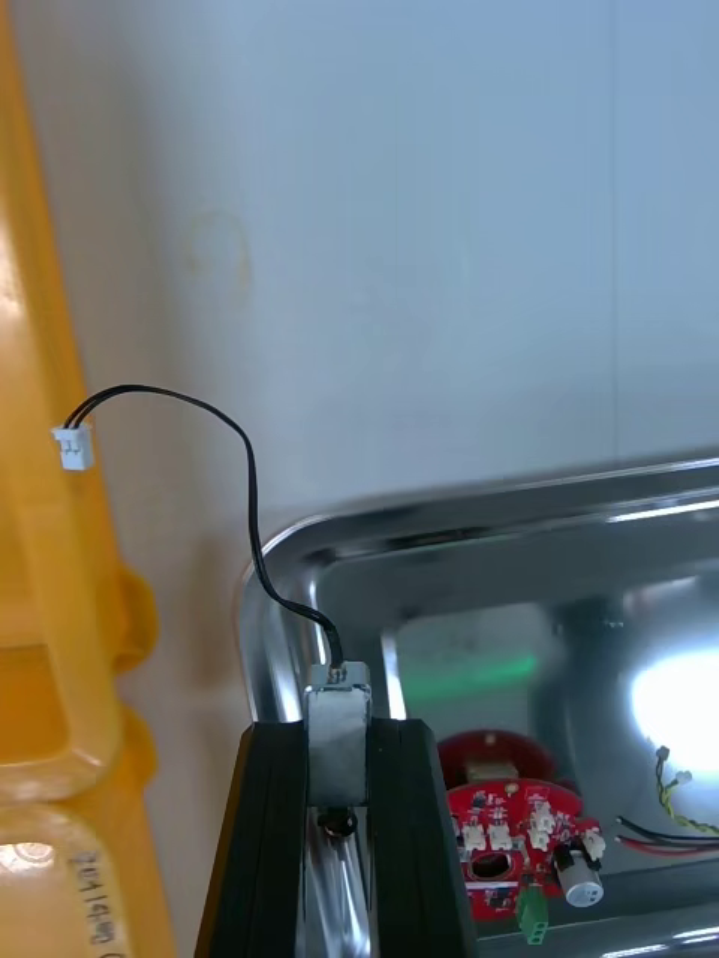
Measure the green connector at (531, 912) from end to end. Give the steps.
Physical size: about 2.4 cm
Endpoints: (529, 887), (534, 943)
Size in the image = sqrt((534 - 529)^2 + (943 - 887)^2) = 56 px
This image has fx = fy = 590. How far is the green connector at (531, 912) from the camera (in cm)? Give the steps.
Distance = focal length * physical size / size in the image = 590 * 2.4 / 56 = 25.3 cm
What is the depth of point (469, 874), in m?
0.258
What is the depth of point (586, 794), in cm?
26.3
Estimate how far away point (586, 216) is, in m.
0.209
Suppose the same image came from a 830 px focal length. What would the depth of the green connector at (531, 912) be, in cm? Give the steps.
Distance = focal length * physical size / size in the image = 830 * 2.4 / 56 = 35.6 cm
